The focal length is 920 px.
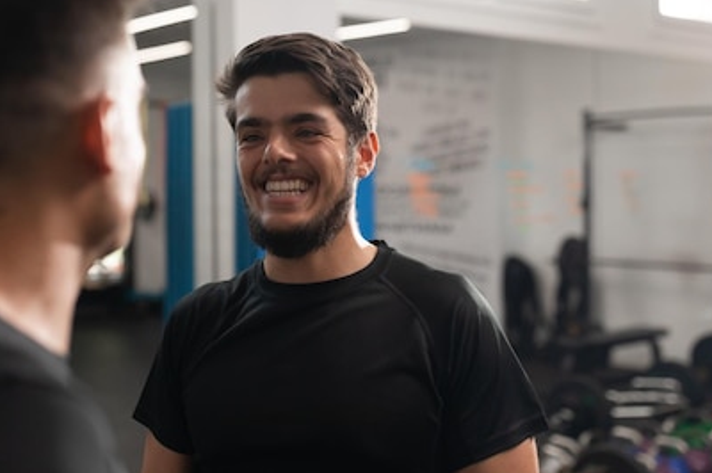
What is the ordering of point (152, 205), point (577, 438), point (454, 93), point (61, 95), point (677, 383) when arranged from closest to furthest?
point (61, 95), point (577, 438), point (677, 383), point (454, 93), point (152, 205)

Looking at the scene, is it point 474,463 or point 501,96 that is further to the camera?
point 501,96

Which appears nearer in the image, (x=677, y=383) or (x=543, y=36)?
(x=543, y=36)

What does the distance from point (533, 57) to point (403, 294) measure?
15.6 feet

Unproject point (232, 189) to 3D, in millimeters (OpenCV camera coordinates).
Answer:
(-354, -135, 2617)

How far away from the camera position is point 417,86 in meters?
5.11

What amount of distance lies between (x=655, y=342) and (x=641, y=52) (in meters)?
1.37

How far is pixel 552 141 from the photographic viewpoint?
5652 millimetres

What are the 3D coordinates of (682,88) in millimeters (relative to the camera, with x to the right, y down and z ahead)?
(1829, -837, 5282)

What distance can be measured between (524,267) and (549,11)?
7.16ft

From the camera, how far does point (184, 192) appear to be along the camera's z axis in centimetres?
272

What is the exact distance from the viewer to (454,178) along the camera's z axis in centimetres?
530

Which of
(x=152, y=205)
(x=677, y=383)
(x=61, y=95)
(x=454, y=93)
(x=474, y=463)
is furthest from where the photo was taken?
(x=152, y=205)

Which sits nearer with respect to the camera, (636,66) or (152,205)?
(636,66)

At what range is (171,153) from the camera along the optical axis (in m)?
2.77

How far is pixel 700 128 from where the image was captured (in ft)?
17.0

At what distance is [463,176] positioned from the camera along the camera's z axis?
5325mm

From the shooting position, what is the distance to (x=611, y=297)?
18.2ft

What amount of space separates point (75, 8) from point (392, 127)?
4.60m

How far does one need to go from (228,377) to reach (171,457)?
0.51 ft

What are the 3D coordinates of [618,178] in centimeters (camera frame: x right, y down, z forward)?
(152, -34, 548)

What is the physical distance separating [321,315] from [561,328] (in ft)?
14.1

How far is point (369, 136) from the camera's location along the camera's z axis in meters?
1.30
